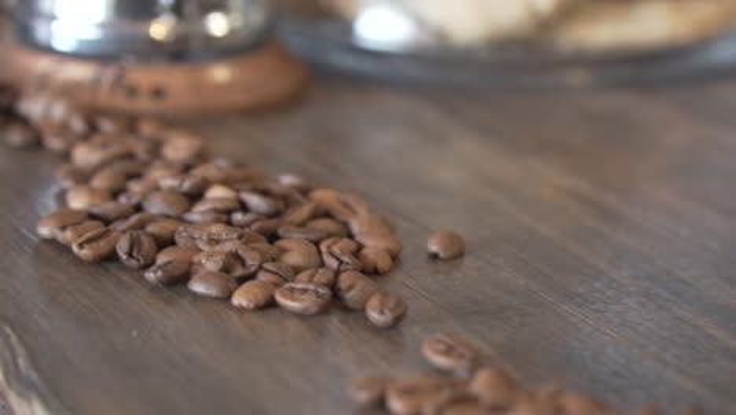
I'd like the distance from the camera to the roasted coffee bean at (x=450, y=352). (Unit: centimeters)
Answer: Roughly 33.9 cm
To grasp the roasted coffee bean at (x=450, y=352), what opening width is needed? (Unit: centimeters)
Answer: Roughly 0.7 cm
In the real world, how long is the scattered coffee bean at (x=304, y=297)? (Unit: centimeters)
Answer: Roughly 1.1 cm
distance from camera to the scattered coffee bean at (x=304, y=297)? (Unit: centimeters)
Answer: Roughly 35.7 cm
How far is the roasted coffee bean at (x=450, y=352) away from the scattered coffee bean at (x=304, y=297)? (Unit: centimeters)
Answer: Roughly 3.6 cm
